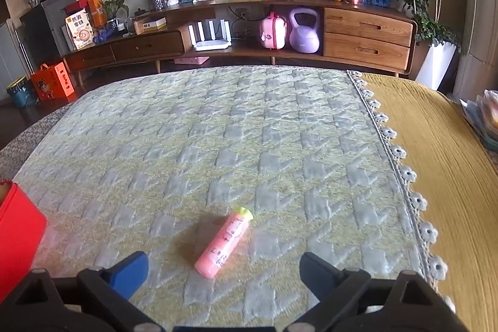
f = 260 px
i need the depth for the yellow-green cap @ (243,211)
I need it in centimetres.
20.2 cm
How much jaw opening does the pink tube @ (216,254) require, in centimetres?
1.6 cm
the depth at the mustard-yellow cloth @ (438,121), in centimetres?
27.4 cm
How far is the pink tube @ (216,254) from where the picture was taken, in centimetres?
18.1 cm
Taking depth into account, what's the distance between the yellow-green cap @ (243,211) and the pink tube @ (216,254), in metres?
0.041 m
